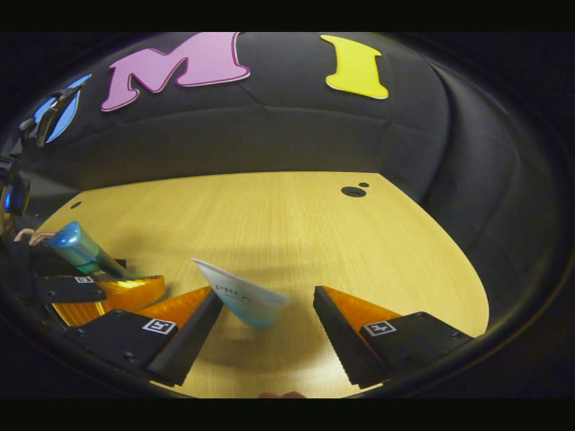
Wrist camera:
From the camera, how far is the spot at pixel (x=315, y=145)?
~436 millimeters
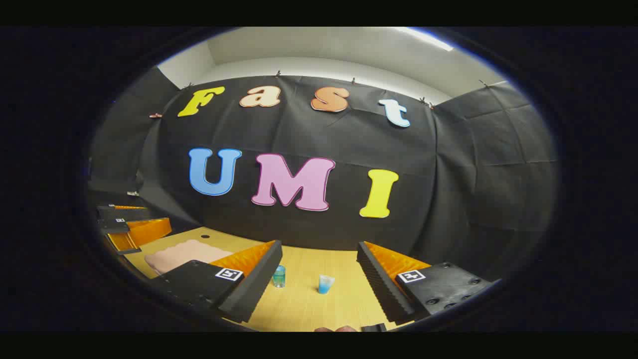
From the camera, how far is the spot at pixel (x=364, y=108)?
~685 millimeters
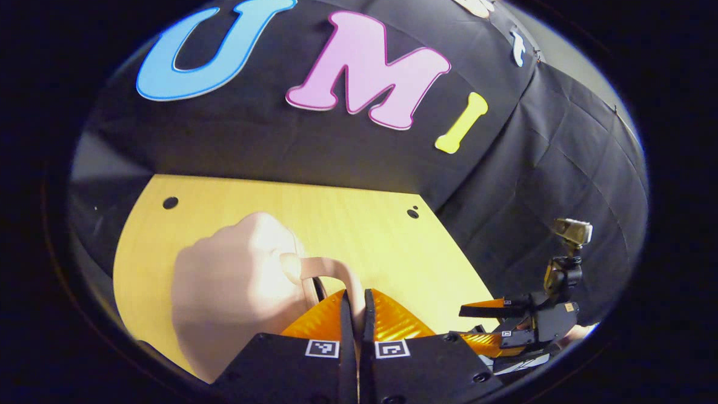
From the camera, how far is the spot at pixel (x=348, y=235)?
~591 millimeters
